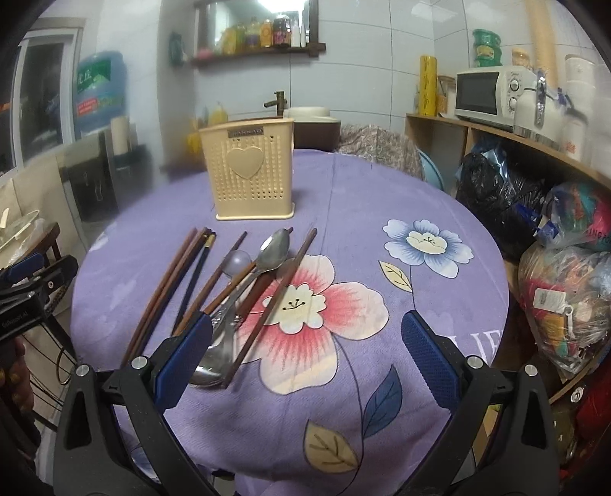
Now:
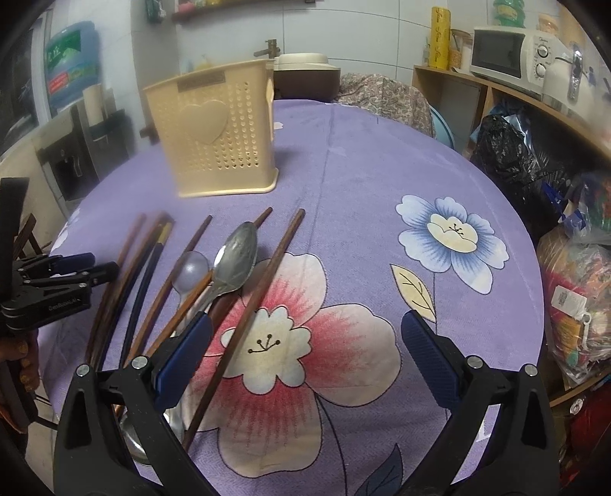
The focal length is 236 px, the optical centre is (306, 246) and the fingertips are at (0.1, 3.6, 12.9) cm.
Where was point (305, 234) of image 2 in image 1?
[318, 243]
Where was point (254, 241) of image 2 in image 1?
[287, 240]
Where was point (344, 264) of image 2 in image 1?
[346, 260]
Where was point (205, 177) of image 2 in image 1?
[240, 204]
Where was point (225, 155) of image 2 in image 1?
[258, 188]
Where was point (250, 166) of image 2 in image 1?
[276, 197]
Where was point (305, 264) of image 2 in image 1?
[319, 260]
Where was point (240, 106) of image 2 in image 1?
[273, 153]
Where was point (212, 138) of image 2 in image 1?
[250, 175]
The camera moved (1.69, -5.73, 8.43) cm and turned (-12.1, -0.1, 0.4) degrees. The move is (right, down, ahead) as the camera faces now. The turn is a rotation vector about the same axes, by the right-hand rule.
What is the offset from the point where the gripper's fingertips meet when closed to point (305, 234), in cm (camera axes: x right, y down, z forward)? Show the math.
Match in image 1: (318, 243)
Lens distortion: small
Corrected for the turn = (318, 243) rotated by (12.1, 0.1, -0.4) degrees = (319, 192)
Shift in y = 192 − 234 = -42 px
Pixels from centre = 192 − 246 = -54 px
Depth = (focal length × move down − pixels from centre × move ahead) / shift = (236 × (-5.73) − (-54) × 8.43) / (-42) = (-1352.28 − (-455.22)) / (-42) = -897.06 / (-42) = 21.4 cm
Right of the camera = (x − centre x) × depth / focal length = (305 − 306) × 21.4 / 236 = -0.1 cm
Down from the camera = (y − centre y) × depth / focal length = (234 − 246) × 21.4 / 236 = -1.1 cm
Offset = (right, down, depth) − fingertips = (-0.1, -1.1, 21.4) − (0.1, 3.6, 12.9) = (-0.2, -4.7, 8.5) cm
Is that point where the fingertips would close? no
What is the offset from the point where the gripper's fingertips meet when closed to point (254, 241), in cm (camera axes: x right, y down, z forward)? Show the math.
Match in image 1: (287, 240)
Lens distortion: small
Corrected for the turn = (287, 240) rotated by (12.1, 0.1, -0.4) degrees = (287, 189)
Shift in y = 189 − 241 = -52 px
Pixels from centre = 189 − 246 = -57 px
Depth = (focal length × move down − pixels from centre × move ahead) / shift = (236 × (-5.73) − (-57) × 8.43) / (-52) = (-1352.28 − (-480.51)) / (-52) = -871.77 / (-52) = 16.8 cm
Right of the camera = (x − centre x) × depth / focal length = (254 − 306) × 16.8 / 236 = -3.7 cm
Down from the camera = (y − centre y) × depth / focal length = (241 − 246) × 16.8 / 236 = -0.4 cm
Offset = (right, down, depth) − fingertips = (-3.7, -0.4, 16.8) − (0.1, 3.6, 12.9) = (-3.8, -4.0, 3.9) cm
Is that point where the fingertips would close? no
